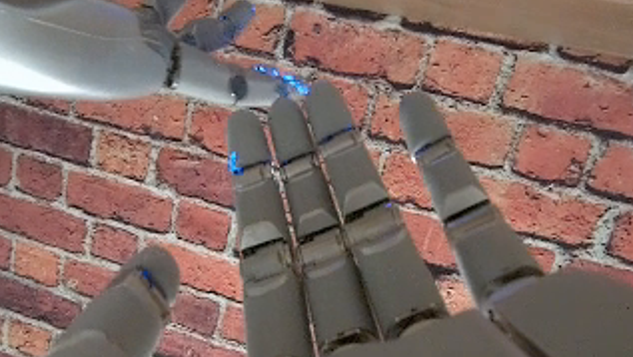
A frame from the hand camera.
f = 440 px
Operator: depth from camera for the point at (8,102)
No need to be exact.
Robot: Relative to the camera, the point at (8,102) sits at a depth of 28in.
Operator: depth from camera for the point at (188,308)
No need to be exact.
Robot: Relative to the camera, the point at (188,308) sits at a depth of 27in.
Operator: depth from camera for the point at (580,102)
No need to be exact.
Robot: Relative to the camera, the point at (580,102) sits at a depth of 23in.
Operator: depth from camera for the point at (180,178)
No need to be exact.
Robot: Relative to the camera, the point at (180,178) sits at a depth of 26in.
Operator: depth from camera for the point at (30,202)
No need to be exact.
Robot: Relative to the camera, the point at (30,202) sits at a depth of 28in.
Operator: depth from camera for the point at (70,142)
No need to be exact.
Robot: Relative to the camera, the point at (70,142) sits at a depth of 27in.
